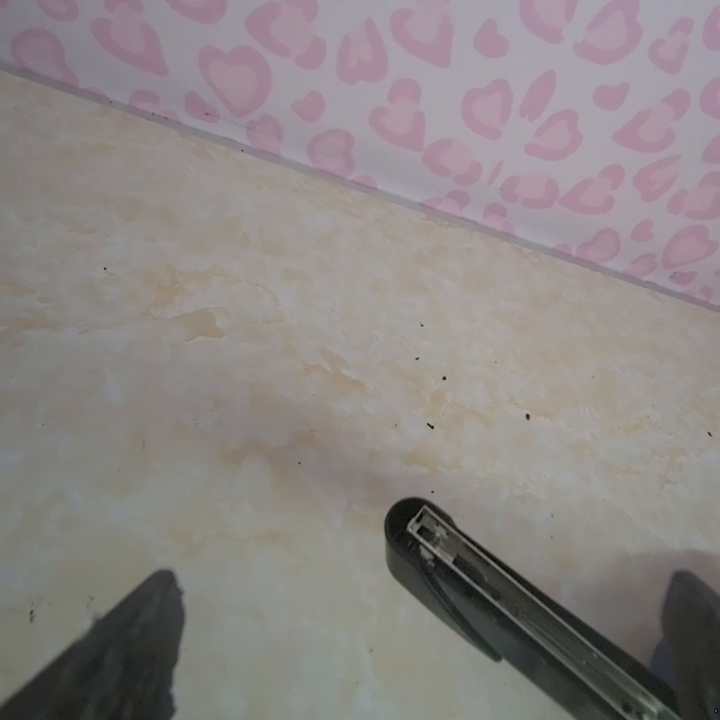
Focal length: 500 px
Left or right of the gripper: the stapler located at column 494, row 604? right
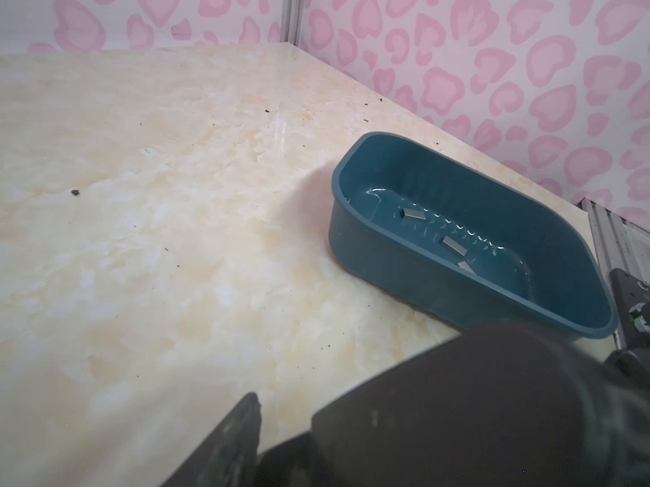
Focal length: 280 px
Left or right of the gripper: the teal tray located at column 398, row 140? right
